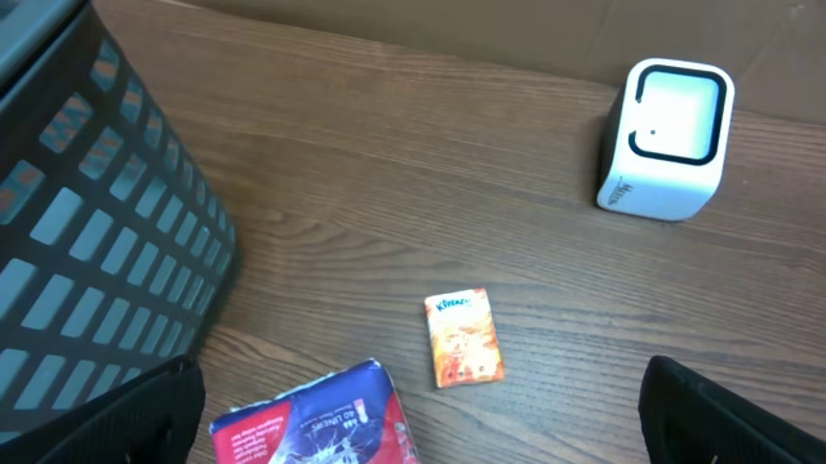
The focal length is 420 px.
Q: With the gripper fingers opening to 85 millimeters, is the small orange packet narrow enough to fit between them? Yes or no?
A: yes
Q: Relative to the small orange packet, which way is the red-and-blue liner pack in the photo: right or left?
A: left
